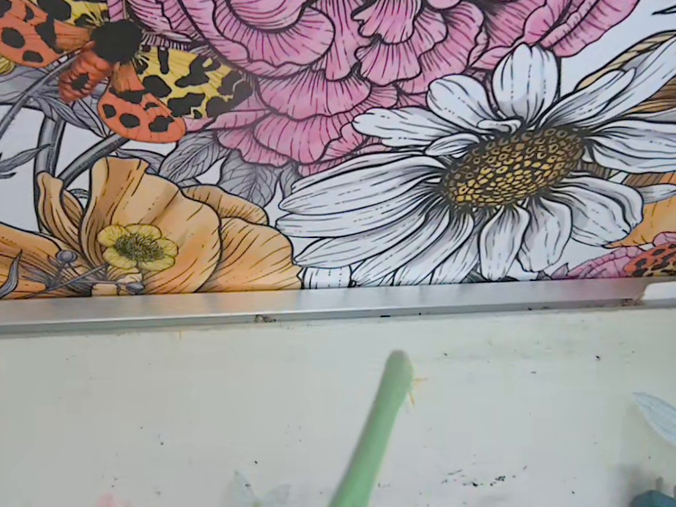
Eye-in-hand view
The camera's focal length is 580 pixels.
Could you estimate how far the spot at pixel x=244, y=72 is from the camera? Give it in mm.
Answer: 335
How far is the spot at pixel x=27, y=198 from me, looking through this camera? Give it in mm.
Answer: 382
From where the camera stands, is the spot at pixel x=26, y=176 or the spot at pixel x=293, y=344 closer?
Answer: spot at pixel x=26, y=176
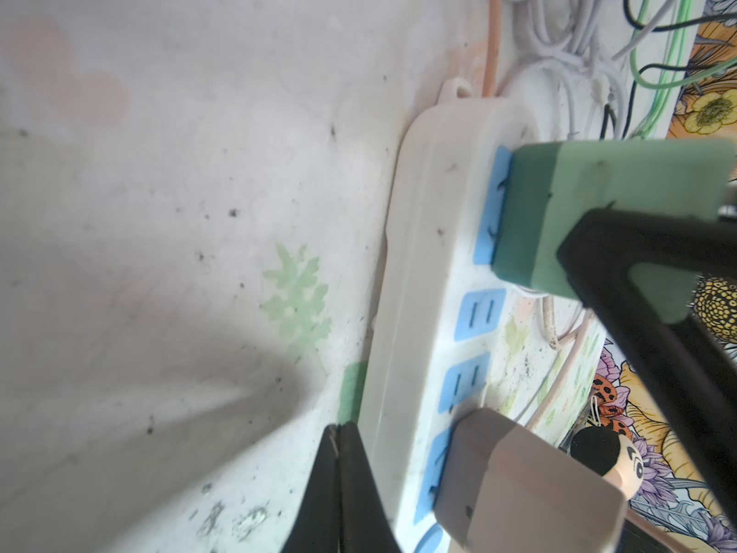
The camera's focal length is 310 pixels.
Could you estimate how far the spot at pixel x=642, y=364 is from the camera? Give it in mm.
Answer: 77
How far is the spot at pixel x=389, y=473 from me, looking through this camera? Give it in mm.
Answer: 107
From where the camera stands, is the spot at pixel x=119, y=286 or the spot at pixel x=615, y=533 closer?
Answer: spot at pixel x=119, y=286
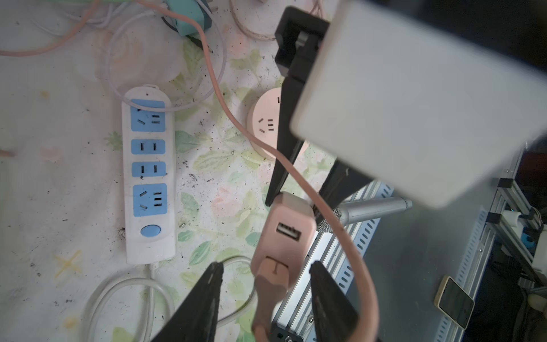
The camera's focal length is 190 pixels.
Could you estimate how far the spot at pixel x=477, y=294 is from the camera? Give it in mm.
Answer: 548
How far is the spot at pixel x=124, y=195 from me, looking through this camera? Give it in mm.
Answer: 238
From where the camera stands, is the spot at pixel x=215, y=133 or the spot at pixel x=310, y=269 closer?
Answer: spot at pixel x=310, y=269
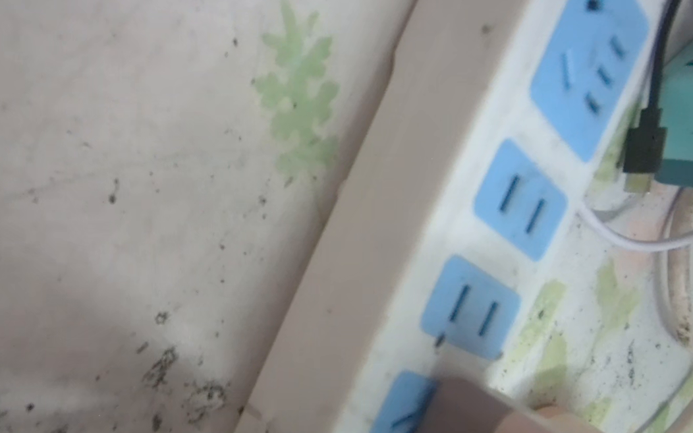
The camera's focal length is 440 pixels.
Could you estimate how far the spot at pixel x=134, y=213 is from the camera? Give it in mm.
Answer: 78
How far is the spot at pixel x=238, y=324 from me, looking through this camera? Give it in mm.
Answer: 99
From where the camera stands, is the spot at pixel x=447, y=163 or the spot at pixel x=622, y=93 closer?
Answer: spot at pixel x=447, y=163
